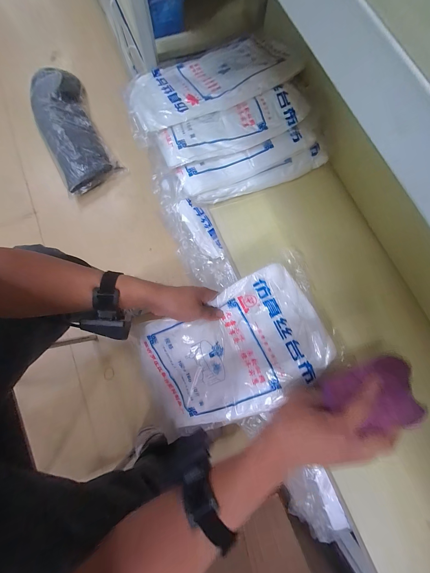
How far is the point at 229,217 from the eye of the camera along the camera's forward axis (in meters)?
0.480

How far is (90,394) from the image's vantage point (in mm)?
844

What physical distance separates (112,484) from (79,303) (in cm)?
29.9

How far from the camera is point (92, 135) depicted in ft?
3.197

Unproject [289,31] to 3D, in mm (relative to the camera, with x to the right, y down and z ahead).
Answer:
(153, -527, 475)

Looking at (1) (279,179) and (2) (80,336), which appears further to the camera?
(2) (80,336)

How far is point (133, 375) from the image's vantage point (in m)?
0.890

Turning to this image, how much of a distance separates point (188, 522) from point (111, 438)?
0.684 m

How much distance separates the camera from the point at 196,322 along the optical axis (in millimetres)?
399

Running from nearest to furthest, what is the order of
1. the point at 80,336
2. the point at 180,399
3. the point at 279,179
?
the point at 180,399 < the point at 279,179 < the point at 80,336

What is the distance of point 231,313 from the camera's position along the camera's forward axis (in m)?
0.410

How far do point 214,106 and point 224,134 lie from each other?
68 mm

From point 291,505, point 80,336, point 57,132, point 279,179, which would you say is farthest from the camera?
point 57,132

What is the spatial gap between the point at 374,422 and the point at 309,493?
40.0cm

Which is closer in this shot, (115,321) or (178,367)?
(115,321)

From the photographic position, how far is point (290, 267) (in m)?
0.380

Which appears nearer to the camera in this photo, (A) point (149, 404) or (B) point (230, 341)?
(B) point (230, 341)

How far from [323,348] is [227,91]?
1.749 ft

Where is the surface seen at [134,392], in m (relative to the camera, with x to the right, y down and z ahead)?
(-0.305, 0.402, 0.873)

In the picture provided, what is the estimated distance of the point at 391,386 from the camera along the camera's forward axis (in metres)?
0.298

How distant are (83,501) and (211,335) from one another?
31.1 centimetres

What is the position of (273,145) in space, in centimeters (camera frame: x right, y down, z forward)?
(11.9, -28.7, 46.6)

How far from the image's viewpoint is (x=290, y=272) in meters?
0.382
